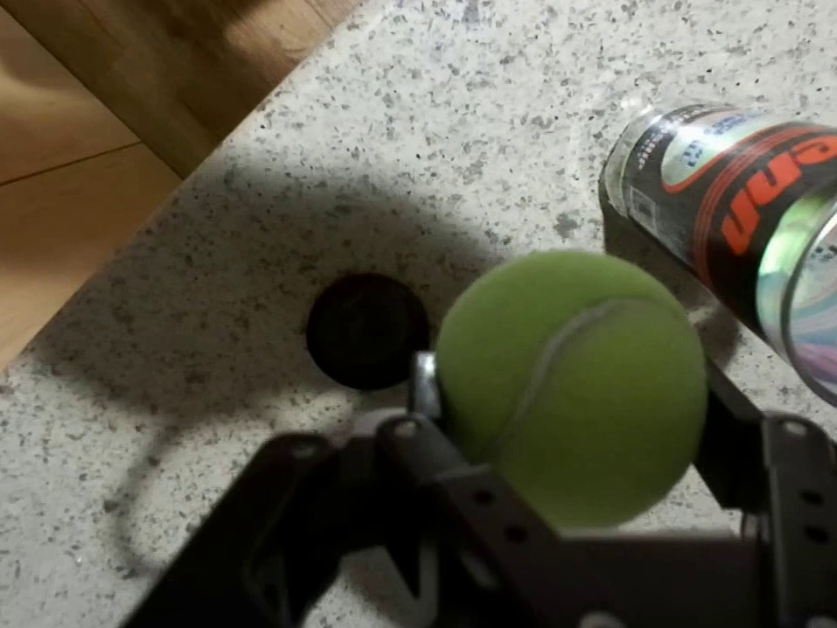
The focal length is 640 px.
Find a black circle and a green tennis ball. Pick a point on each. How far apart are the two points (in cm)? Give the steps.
Black circle: at (368, 322), depth ≈ 40.0 cm
Green tennis ball: at (570, 359), depth ≈ 13.6 cm
Offset in the image plane ≈ 7.1 cm
Depth offset = 40.0 - 13.6 = 26.4 cm
Distance = √(offset in the image plane² + depth offset²) = √(7.1² + 26.4²) = 27.3 cm
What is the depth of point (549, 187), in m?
0.379
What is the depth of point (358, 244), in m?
0.390
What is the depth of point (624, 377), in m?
0.135
